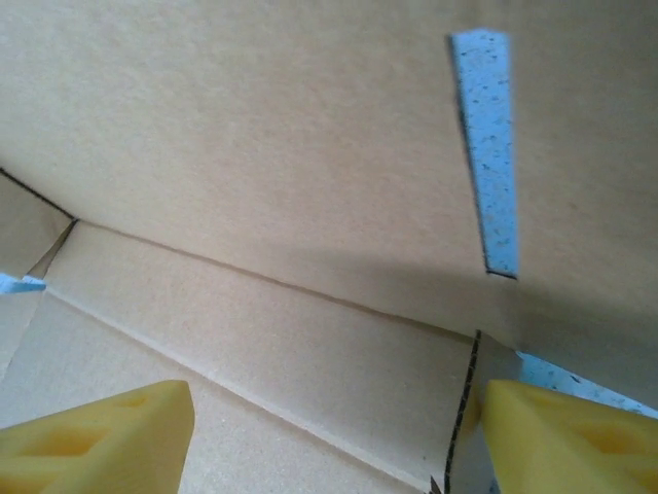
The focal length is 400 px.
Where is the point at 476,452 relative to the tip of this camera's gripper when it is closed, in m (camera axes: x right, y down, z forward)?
(0.035, 0.015, 0.006)

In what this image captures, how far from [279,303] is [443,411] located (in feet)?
0.281

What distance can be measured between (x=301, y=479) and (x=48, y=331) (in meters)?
0.196

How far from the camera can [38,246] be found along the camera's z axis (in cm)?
25.6

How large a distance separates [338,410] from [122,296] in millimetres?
151

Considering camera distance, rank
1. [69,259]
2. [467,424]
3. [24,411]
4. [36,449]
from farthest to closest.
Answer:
1. [69,259]
2. [24,411]
3. [467,424]
4. [36,449]

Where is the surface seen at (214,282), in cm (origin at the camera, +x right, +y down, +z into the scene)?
(-6.1, 1.6, 21.0)

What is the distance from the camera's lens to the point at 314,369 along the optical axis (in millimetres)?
171

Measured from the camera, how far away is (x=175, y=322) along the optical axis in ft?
0.694

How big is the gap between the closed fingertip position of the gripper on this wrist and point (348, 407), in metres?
0.072

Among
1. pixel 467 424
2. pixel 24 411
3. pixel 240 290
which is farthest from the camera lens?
pixel 24 411

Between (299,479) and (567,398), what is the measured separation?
11.6cm

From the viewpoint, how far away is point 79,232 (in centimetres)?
27.6

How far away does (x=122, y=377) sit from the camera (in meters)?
0.213

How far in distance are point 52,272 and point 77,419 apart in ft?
0.808

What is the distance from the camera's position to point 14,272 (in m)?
0.250

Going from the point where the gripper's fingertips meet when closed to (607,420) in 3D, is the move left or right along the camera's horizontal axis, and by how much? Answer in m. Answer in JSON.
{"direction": "right", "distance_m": 0.048}

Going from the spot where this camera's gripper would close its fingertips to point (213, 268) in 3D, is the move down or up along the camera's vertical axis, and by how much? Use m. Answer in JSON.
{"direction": "up", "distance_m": 0.026}

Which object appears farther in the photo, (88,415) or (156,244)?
(156,244)

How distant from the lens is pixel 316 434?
16.1cm

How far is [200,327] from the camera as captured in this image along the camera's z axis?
20.3cm

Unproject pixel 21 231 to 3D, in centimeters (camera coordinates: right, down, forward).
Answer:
(-19.1, -1.2, 24.5)

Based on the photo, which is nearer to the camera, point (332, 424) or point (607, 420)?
point (607, 420)

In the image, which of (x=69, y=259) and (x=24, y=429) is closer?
(x=24, y=429)

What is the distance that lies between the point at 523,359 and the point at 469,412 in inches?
1.99

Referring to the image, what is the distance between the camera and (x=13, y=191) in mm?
235

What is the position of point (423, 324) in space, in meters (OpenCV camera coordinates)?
(0.036, 0.029, 0.159)
